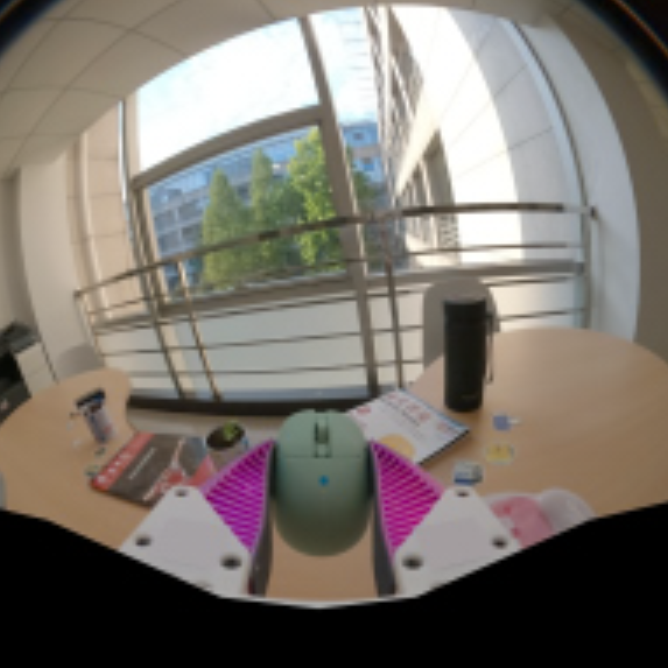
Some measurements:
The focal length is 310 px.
I wonder if the cup at pixel column 89, row 414 is further away from the camera than the surface at column 421, row 442.

Yes

Camera distance of the colourful booklet at pixel column 407, row 424? A rough figure will do. Say it as you would aloud.

Fifty-one centimetres

Tell me the distance from the viewpoint to the surface at column 169, row 306. A rough figure will do. Say it as you would aloud.

Two hundred eight centimetres

The surface at column 89, row 232 closer than the dark upright box at pixel column 463, row 344?

No

Depth to the surface at column 368, row 236, please. A rough figure will do. Say it as you would aloud.

One hundred sixty-five centimetres

Depth estimate for the surface at column 103, row 138, please. A rough figure will do. Say it as you would aloud.

One hundred ninety-seven centimetres

What's the camera depth reading for the surface at column 533, row 361? A rough figure will do. Say it as you would aloud.

Sixty-three centimetres

